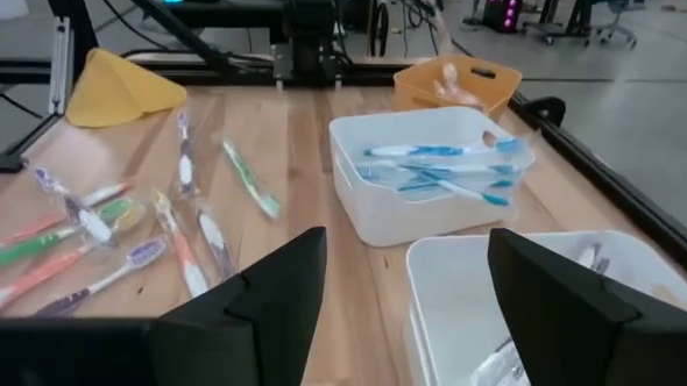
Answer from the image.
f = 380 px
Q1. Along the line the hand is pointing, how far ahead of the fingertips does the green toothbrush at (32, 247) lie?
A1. 200 millimetres

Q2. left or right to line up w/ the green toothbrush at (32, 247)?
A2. Left

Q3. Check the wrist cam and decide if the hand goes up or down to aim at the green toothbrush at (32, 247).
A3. Down

